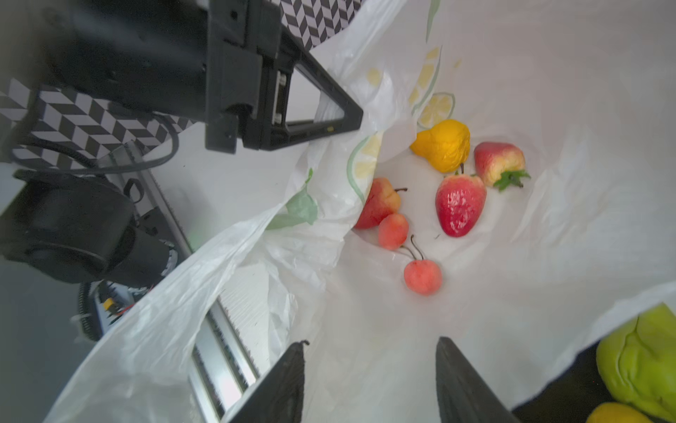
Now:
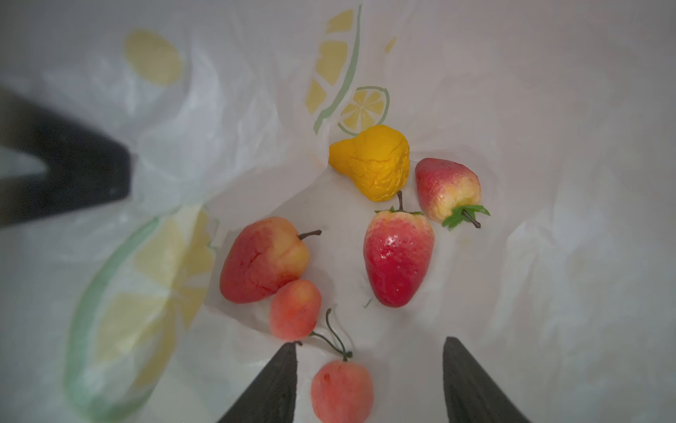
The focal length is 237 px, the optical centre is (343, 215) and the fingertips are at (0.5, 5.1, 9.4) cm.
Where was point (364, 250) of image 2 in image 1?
[436, 200]
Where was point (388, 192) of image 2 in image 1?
[453, 164]
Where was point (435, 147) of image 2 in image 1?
[490, 133]
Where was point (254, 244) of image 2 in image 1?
[372, 189]
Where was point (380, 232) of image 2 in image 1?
[448, 186]
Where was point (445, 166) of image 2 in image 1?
[497, 146]
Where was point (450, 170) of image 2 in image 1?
[500, 147]
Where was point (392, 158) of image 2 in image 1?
[457, 140]
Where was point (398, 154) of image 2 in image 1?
[461, 137]
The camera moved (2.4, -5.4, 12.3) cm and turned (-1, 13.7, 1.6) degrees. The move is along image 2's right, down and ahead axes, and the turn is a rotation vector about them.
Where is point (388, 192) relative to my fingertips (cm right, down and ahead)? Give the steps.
In image 1: (453, 164)
Lens distortion: small, but non-square pixels can throw off triangulation
Estimated depth: about 23.6 cm
Right of the camera: about 4.5 cm
Down from the camera: about -2.1 cm
From the fingertips = (right, down, depth) - fingertips = (4.5, -2.1, 23.6) - (0.5, 5.1, 9.4) = (4.0, -7.2, 14.2) cm
Would the fingertips close on that exact spot? no
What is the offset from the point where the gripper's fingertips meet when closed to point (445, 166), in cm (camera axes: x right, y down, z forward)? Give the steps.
In image 1: (497, 146)
Lens distortion: small, but non-square pixels can throw off triangulation
Estimated depth: about 24.6 cm
Right of the camera: about 10.5 cm
Down from the camera: about -4.7 cm
From the fingertips = (right, down, depth) - fingertips = (10.5, -4.7, 24.6) - (0.5, 5.1, 9.4) = (10.0, -9.8, 15.2) cm
Would the fingertips close on that exact spot? no
